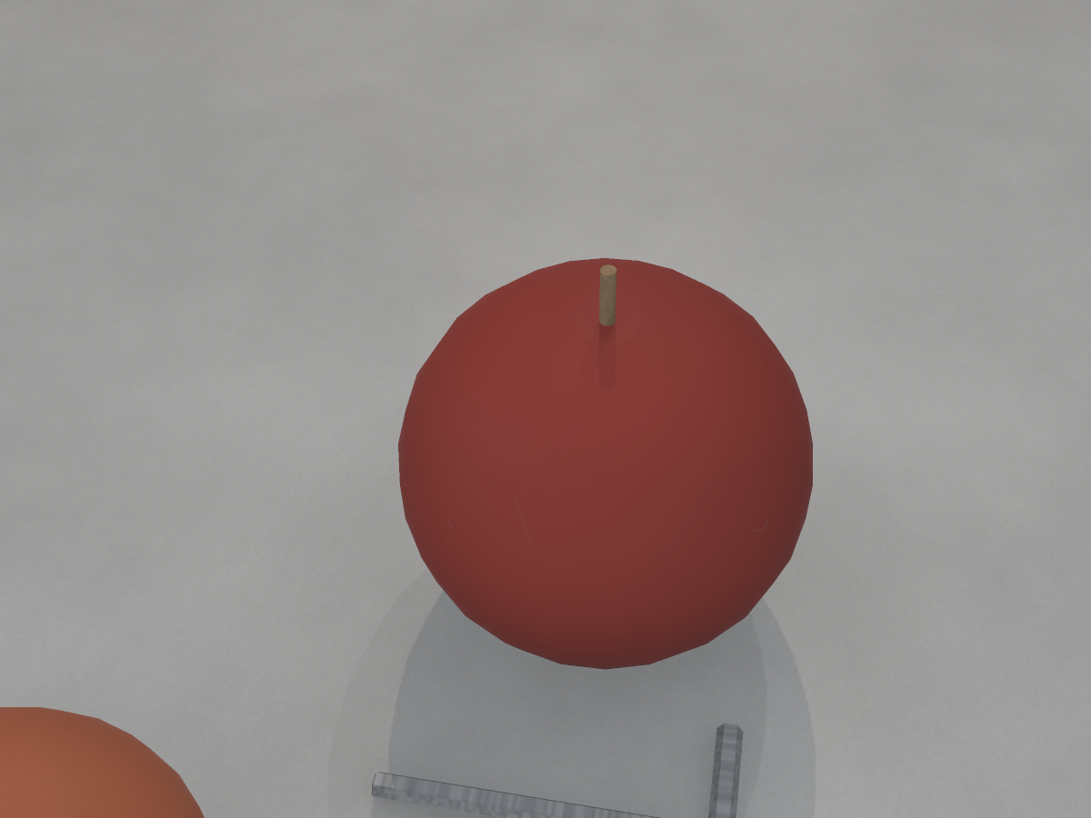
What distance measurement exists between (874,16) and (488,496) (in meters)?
0.264

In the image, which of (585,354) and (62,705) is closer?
(585,354)

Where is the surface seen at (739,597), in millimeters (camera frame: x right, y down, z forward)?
(31, 30, 198)

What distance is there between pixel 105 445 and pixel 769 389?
148mm

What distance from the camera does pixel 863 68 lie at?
36.6 centimetres

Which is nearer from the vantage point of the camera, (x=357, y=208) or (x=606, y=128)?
(x=357, y=208)

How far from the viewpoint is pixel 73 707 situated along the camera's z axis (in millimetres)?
223

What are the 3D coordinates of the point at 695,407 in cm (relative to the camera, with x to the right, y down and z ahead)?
(2.3, 0.0, 18.7)

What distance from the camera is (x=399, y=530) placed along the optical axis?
0.820ft

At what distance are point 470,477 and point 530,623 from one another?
2.6 cm

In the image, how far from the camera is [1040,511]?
0.250m

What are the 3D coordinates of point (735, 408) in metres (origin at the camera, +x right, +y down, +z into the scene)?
(0.029, 0.000, 0.190)

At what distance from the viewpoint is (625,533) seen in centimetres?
18.4

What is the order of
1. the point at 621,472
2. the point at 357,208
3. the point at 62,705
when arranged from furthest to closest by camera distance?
1. the point at 357,208
2. the point at 62,705
3. the point at 621,472

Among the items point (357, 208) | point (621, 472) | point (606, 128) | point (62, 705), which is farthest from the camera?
point (606, 128)

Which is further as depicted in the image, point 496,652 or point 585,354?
point 496,652

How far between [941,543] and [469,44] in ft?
0.713

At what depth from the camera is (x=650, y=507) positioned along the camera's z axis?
0.183 m

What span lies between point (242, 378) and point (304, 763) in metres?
0.098

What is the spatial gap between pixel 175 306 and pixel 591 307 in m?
0.140

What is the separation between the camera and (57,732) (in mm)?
164

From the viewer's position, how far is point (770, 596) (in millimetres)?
237

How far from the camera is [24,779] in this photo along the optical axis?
0.507ft
